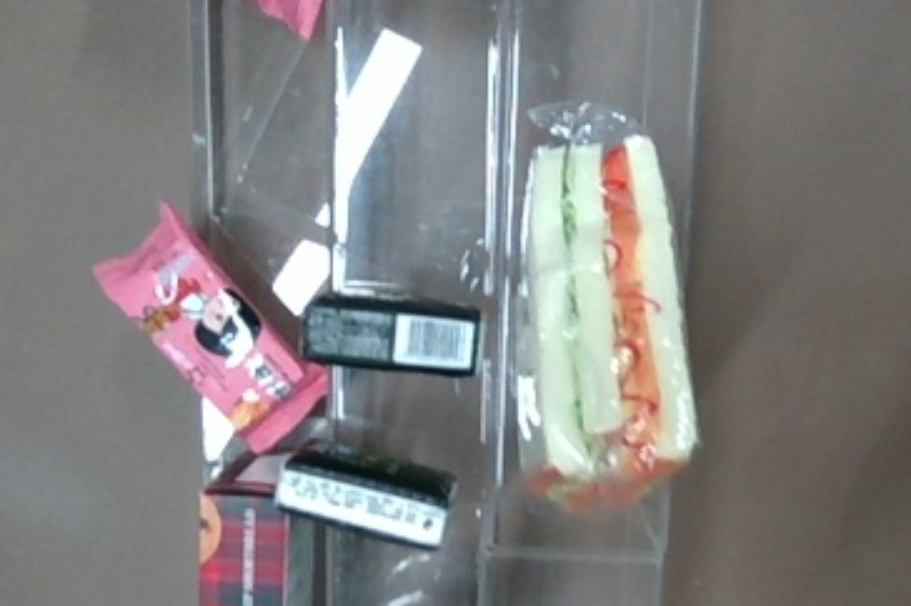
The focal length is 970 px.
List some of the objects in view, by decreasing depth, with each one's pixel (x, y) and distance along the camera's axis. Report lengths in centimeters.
- pink snack packet: [171, 286]; 46.6 cm
- small black box: [409, 504]; 42.1 cm
- small black box: [339, 329]; 40.1 cm
- wrapped sandwich: [611, 411]; 30.8 cm

